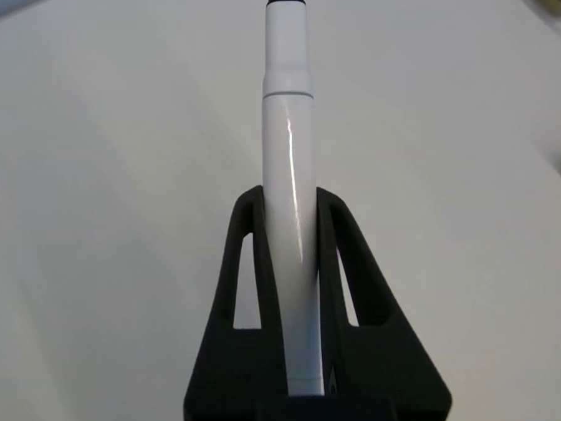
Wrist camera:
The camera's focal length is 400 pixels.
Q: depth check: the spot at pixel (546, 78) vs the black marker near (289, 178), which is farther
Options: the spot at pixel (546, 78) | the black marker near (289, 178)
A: the spot at pixel (546, 78)
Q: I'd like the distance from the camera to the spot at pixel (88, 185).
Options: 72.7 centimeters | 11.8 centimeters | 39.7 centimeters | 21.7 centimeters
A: 21.7 centimeters
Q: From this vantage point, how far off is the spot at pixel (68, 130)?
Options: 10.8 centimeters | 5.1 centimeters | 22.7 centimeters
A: 22.7 centimeters
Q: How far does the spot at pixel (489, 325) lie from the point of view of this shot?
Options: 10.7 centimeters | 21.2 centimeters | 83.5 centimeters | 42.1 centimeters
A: 21.2 centimeters
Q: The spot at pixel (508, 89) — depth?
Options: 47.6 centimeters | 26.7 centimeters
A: 26.7 centimeters
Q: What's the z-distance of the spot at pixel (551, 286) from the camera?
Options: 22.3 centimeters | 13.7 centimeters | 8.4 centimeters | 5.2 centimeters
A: 22.3 centimeters
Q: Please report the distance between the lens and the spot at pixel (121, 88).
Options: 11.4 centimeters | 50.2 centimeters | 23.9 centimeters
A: 23.9 centimeters
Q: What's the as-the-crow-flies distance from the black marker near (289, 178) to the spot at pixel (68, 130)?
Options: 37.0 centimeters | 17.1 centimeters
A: 17.1 centimeters
